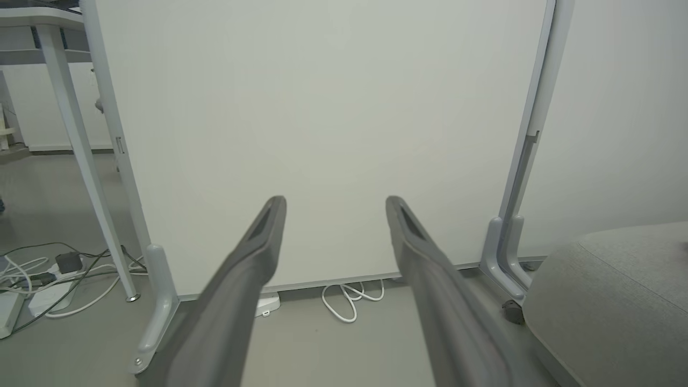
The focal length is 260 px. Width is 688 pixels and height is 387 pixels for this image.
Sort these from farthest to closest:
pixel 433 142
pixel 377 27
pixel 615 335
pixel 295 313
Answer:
pixel 295 313 > pixel 433 142 > pixel 377 27 > pixel 615 335

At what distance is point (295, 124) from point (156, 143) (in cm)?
30.5

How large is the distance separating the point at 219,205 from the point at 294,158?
0.21 meters

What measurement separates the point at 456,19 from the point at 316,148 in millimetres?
427

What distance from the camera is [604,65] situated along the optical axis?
0.67 m

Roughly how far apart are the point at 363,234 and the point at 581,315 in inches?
18.90

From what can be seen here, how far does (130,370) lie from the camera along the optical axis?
52.7cm

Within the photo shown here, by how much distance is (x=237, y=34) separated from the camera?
1.701ft

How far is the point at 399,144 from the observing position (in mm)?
659

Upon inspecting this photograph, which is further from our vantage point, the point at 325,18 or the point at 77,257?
the point at 77,257

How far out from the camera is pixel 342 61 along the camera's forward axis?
0.57 metres

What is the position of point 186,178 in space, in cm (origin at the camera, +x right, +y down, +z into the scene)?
(-36.1, -1.4, 59.8)

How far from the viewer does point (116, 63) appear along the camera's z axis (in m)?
0.50

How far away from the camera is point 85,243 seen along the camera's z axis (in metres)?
1.07

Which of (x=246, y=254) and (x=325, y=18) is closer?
(x=246, y=254)

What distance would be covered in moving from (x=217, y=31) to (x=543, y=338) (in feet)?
3.02

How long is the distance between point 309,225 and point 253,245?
0.62 meters

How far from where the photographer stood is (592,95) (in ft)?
2.30

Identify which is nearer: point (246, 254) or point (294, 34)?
point (246, 254)

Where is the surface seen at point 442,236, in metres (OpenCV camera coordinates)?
(0.295, 0.155, 0.783)

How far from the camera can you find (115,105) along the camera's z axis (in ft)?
1.72

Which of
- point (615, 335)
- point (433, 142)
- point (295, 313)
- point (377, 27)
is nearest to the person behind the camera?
point (615, 335)

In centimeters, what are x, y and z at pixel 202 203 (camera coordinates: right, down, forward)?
(-33.7, 4.6, 62.5)
